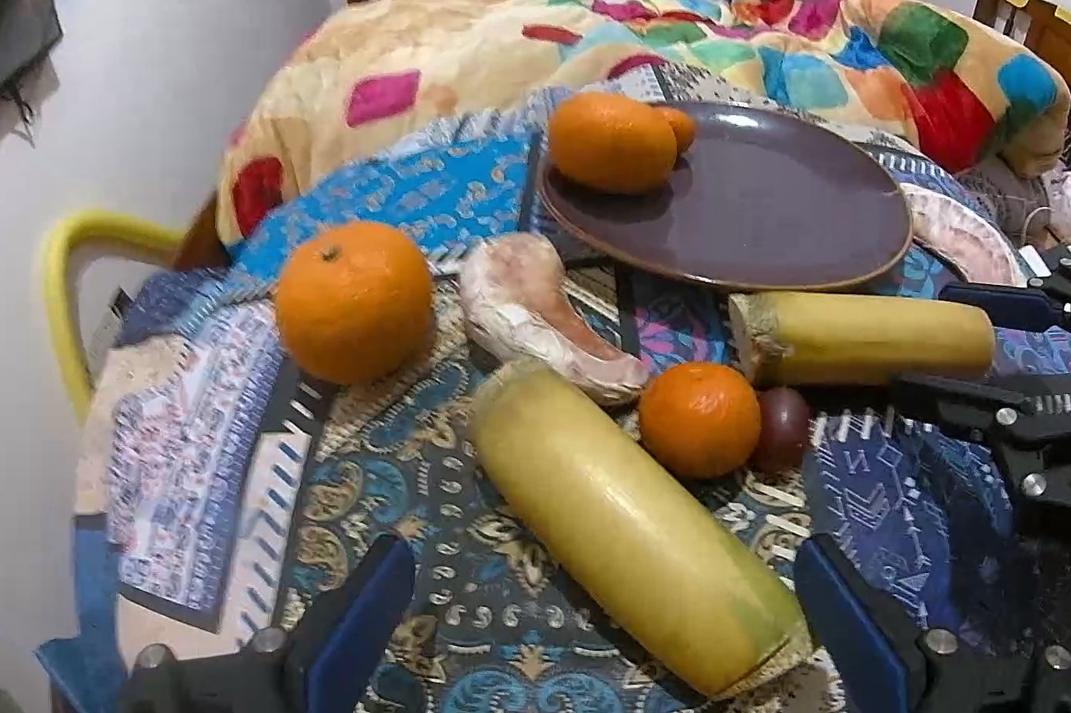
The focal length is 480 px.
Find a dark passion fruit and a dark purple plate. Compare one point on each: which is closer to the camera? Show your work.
Dark passion fruit: pixel (781, 428), depth: about 14.1 cm
Dark purple plate: pixel (758, 215), depth: about 21.9 cm
Compare the depths: 14.1 < 21.9
Closer: dark passion fruit
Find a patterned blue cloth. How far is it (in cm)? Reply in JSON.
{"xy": [463, 651], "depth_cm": 12.0}
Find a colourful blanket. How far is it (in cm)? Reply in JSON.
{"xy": [758, 36], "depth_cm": 49.6}
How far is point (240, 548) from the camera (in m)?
0.139
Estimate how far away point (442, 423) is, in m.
0.166
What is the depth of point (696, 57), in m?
0.463
